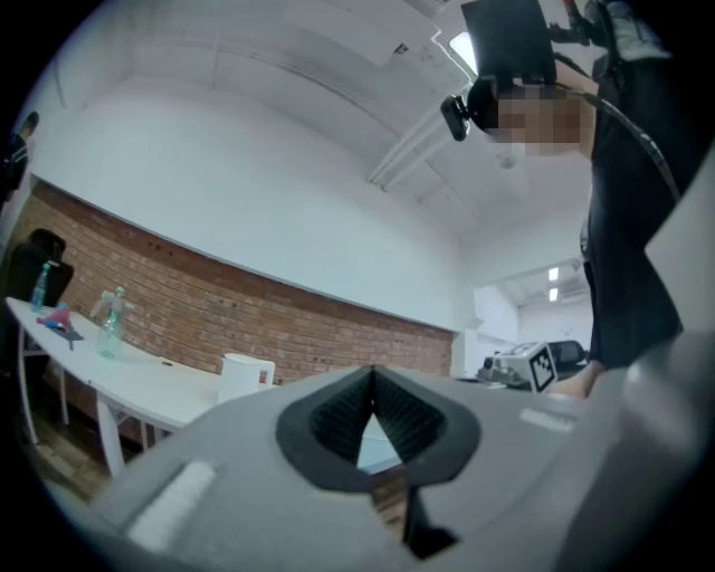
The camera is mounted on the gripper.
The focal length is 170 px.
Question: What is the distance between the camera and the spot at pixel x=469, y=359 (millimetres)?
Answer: About 1880 millimetres.

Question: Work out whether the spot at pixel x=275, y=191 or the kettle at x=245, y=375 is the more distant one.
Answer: The farther one is the spot at pixel x=275, y=191.

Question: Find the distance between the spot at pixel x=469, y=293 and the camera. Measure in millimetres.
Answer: The spot at pixel x=469, y=293 sits about 2051 millimetres away.

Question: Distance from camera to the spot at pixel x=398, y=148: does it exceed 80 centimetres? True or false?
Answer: true

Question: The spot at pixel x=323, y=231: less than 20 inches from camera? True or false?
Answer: false

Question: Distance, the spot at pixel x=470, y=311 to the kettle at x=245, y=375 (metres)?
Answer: My estimate is 2.332 metres.

